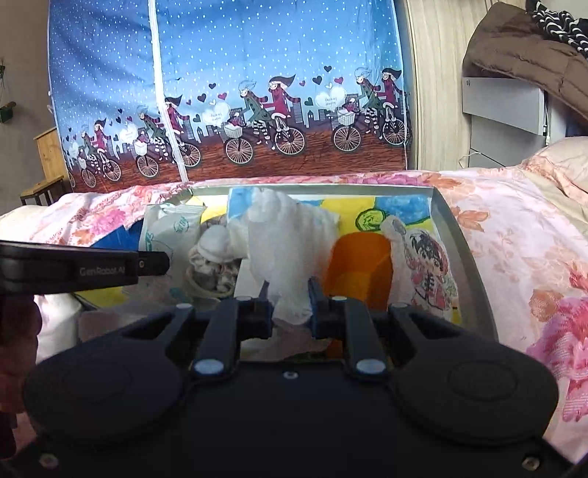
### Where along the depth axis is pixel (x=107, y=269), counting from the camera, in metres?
approximately 0.114 metres

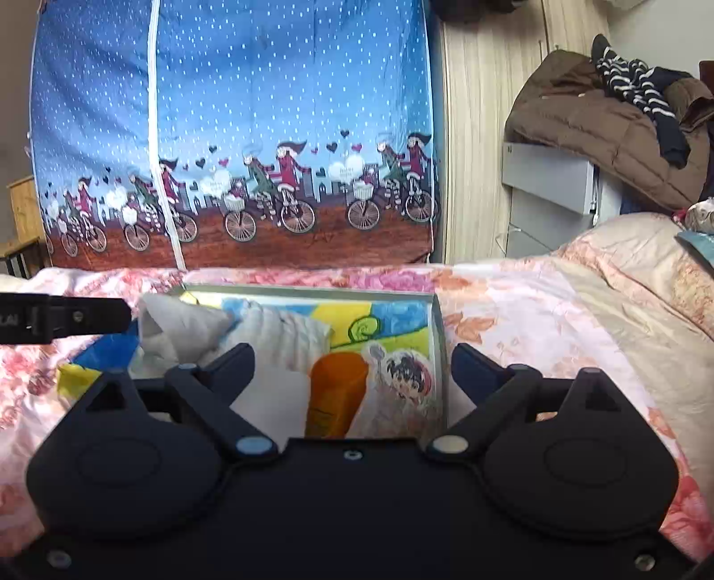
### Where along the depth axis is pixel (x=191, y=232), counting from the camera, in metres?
approximately 0.915 metres

